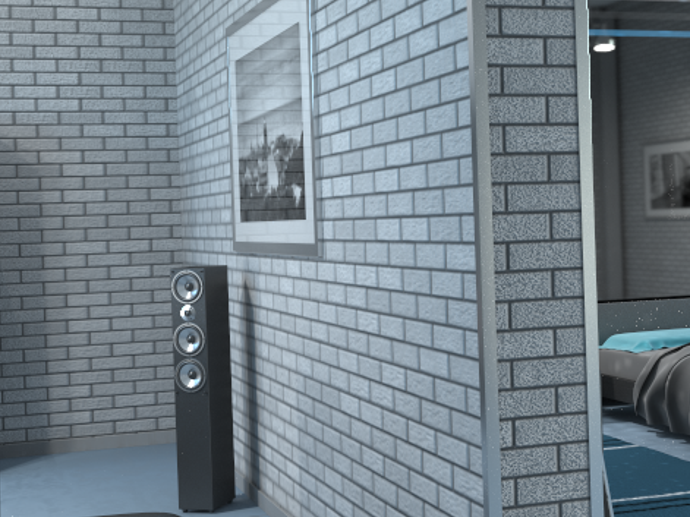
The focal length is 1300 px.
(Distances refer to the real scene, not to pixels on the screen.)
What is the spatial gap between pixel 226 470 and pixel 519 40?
122 inches

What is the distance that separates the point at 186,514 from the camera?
559cm

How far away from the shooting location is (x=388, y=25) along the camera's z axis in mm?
3735

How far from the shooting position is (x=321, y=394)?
463 centimetres

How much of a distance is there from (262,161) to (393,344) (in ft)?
5.55

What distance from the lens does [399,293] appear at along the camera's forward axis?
3747 millimetres

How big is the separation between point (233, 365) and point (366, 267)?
2.23 meters

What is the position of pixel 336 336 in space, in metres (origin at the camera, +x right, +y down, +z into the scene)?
(-0.03, 0.26, 4.41)

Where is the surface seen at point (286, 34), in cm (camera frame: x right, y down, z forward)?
(-22, -83, 484)

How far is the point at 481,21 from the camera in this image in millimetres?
3114

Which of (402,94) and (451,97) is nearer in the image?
(451,97)

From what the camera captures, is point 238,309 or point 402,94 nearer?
point 402,94

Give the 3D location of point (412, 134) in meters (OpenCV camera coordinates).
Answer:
(0.19, -0.34, 3.58)

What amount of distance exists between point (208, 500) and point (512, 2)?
3101mm

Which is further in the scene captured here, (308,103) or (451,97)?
(308,103)

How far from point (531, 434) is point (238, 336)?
3.00 meters

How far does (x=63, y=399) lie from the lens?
7.29 metres

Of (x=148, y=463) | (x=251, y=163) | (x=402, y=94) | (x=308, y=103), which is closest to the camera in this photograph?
(x=402, y=94)

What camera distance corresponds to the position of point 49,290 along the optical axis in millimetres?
7254

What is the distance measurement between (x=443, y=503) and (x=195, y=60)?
3873mm

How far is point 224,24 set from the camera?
602cm

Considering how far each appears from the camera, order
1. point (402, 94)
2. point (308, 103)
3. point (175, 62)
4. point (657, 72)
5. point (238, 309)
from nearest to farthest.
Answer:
point (402, 94), point (308, 103), point (238, 309), point (175, 62), point (657, 72)

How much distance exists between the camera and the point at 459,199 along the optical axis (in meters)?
3.26
